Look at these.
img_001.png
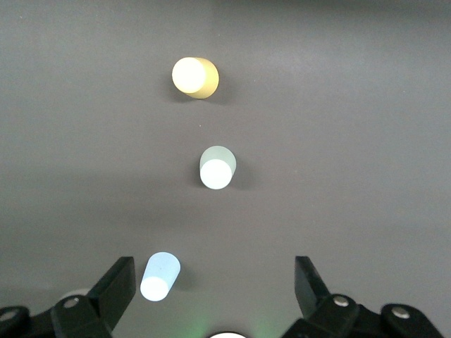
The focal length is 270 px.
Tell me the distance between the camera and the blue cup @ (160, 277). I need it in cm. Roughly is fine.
55 cm
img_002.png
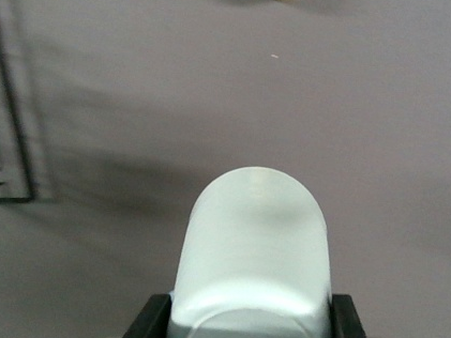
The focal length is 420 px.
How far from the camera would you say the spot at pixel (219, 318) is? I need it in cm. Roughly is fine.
13 cm
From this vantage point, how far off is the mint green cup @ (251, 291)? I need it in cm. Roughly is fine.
12 cm
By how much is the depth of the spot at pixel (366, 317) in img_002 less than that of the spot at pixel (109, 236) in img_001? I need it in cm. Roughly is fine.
12 cm
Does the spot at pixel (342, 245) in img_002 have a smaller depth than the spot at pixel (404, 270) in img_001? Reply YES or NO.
YES
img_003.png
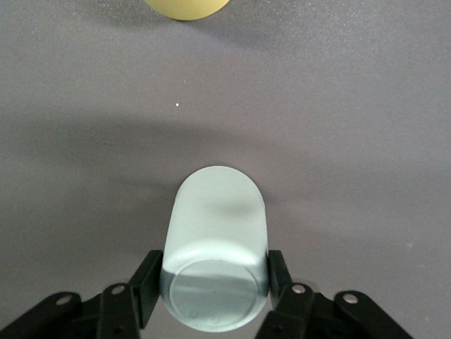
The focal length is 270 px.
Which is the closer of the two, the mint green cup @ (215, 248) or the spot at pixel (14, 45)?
The mint green cup @ (215, 248)
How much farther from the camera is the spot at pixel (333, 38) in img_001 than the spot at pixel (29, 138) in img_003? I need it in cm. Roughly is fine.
32 cm
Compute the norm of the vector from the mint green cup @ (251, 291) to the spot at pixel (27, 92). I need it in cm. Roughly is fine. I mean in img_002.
42 cm
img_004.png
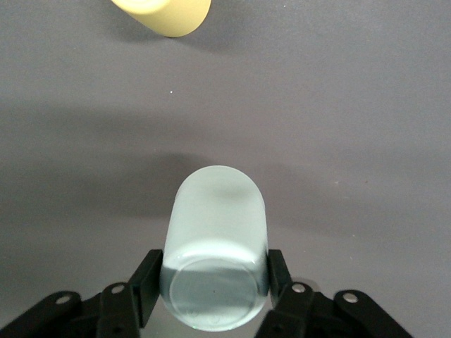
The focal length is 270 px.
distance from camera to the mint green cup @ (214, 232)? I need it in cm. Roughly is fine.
13 cm
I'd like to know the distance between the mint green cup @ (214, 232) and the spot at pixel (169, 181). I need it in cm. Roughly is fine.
20 cm
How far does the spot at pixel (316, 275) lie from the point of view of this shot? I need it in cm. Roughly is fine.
38 cm
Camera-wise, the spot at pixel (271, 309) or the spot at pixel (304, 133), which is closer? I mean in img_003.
The spot at pixel (304, 133)
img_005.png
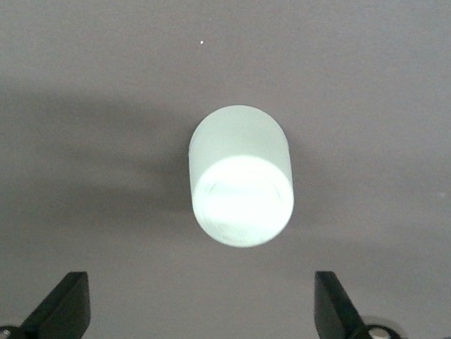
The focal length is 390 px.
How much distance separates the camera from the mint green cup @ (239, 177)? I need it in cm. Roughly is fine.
20 cm
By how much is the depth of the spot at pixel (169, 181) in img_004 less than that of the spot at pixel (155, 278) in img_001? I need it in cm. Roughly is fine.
22 cm
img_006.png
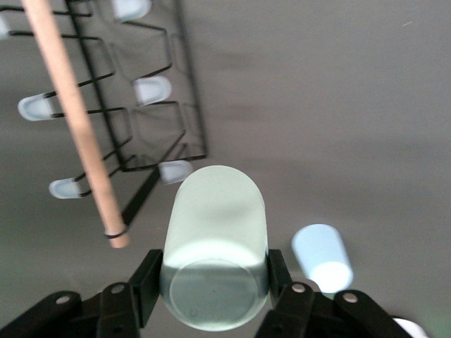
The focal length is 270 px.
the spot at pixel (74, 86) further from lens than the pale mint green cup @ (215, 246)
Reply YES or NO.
YES
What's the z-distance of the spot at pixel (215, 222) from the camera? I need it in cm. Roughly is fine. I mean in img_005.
21 cm
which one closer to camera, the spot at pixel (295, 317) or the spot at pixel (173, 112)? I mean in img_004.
The spot at pixel (295, 317)
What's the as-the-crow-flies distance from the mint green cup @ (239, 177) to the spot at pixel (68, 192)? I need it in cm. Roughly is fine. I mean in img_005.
16 cm
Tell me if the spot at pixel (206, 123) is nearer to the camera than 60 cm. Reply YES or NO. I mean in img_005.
YES
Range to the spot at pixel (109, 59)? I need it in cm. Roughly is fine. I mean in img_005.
26 cm
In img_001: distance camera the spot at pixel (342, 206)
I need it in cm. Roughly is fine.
59 cm
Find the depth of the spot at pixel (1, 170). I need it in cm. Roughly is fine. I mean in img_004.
31 cm
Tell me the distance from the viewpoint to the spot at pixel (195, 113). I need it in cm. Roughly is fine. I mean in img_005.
28 cm
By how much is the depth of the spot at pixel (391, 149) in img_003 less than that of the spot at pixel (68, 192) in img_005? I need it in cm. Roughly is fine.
10 cm
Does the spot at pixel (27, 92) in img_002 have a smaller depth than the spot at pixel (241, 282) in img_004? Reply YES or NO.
NO
